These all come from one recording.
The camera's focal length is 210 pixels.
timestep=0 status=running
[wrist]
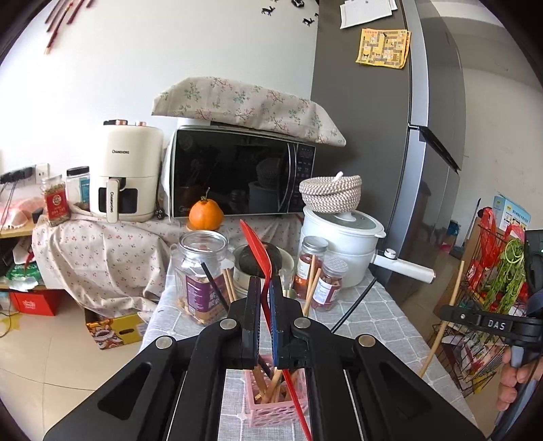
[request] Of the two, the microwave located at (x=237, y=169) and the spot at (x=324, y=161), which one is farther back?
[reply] The spot at (x=324, y=161).
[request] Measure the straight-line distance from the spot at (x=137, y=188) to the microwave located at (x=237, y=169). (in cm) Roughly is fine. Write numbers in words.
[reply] Thirty centimetres.
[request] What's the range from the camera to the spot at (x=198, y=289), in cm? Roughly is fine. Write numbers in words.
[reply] Thirty-three centimetres.
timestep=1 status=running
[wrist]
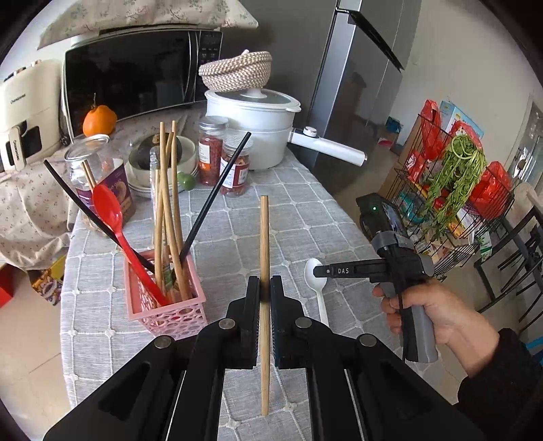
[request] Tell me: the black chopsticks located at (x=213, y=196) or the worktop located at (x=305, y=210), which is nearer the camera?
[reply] The black chopsticks.
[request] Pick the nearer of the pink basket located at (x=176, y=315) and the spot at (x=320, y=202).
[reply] The pink basket located at (x=176, y=315).
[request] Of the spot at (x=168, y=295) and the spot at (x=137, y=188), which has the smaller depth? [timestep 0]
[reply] The spot at (x=168, y=295).
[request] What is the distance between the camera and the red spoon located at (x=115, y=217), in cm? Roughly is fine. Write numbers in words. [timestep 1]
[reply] Sixteen centimetres.
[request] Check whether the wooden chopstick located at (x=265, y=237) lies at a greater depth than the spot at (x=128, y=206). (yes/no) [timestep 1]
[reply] No.
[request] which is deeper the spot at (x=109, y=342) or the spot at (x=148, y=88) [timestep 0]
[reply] The spot at (x=148, y=88).
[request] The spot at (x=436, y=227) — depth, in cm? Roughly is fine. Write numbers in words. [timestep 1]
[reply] Thirty-seven centimetres.
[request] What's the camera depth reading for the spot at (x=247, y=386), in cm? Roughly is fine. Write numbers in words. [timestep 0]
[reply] Eighteen centimetres.
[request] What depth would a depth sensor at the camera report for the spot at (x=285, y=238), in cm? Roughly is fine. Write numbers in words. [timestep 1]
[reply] Thirty-eight centimetres.
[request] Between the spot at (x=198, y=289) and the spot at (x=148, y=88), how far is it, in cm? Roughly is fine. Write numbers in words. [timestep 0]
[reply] Eighty-one centimetres.
